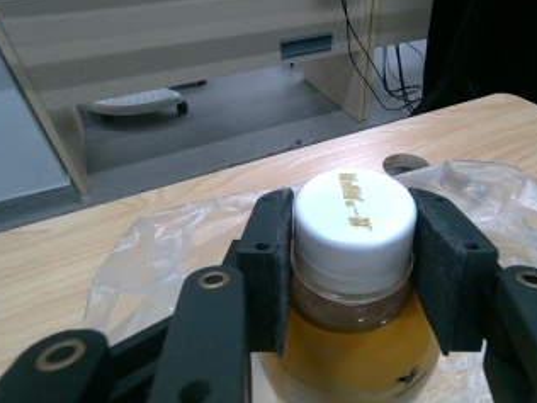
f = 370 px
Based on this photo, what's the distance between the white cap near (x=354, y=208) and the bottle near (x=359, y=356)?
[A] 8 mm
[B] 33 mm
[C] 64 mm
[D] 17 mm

[B]

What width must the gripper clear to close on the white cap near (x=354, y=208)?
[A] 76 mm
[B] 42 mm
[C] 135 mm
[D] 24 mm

[D]

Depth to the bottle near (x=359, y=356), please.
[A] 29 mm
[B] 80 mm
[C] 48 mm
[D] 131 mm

[B]

